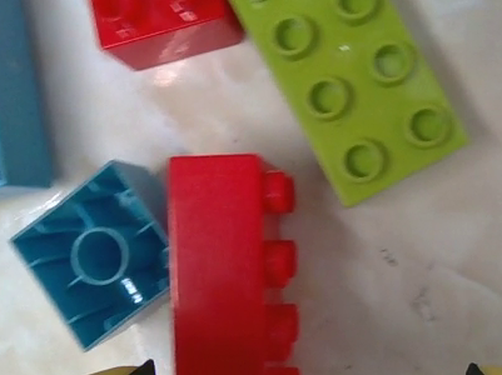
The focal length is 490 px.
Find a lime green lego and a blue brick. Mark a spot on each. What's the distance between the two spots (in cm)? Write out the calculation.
Lime green lego: at (369, 103), depth ≈ 11.2 cm
Blue brick: at (97, 250), depth ≈ 11.8 cm
Gap across the image ≈ 7.3 cm
Depth gap = 11.8 − 11.2 = 0.6 cm
Distance = √(gap across the image² + depth gap²) = √(7.3² + 0.6²) = 7.3 cm
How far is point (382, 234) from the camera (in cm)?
12.9
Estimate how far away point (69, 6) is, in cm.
13.7
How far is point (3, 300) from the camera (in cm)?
13.8
